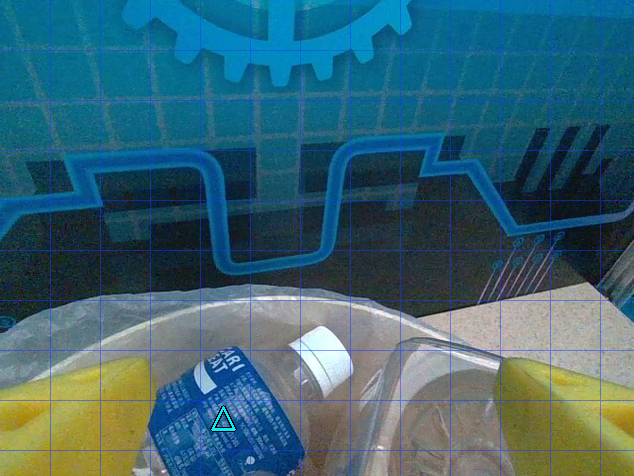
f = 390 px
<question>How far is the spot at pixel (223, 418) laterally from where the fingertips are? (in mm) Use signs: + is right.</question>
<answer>-38</answer>
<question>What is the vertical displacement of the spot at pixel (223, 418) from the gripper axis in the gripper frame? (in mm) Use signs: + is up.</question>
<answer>-58</answer>
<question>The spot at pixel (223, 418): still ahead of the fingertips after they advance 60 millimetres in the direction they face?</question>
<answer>No</answer>
